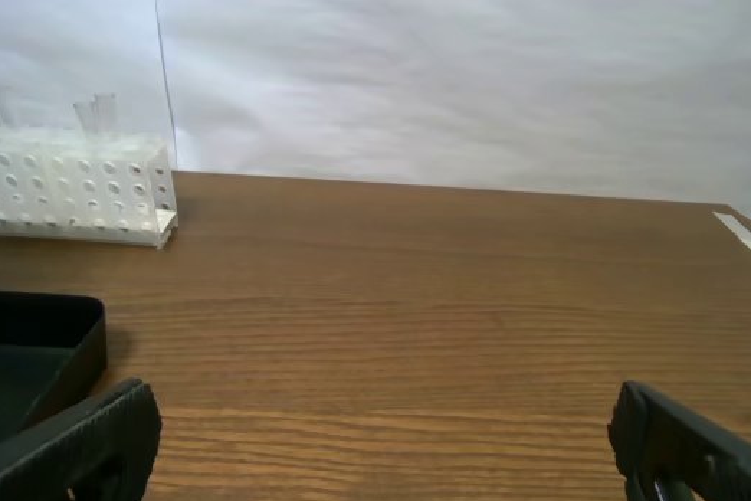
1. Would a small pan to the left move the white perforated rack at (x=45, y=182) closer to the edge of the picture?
No
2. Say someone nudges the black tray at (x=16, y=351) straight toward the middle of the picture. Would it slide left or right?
Right
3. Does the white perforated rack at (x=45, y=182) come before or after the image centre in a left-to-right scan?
Before
